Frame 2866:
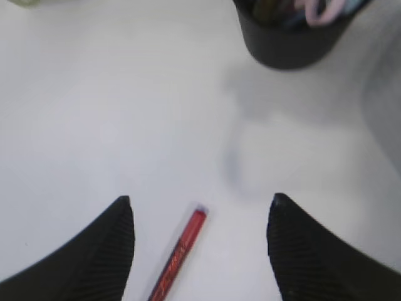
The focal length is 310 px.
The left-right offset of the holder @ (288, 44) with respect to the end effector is 5 cm right.
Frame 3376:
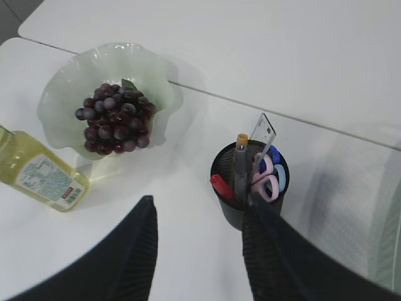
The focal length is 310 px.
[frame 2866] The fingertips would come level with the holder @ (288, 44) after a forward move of 8 cm.
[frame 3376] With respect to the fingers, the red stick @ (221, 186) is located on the right.
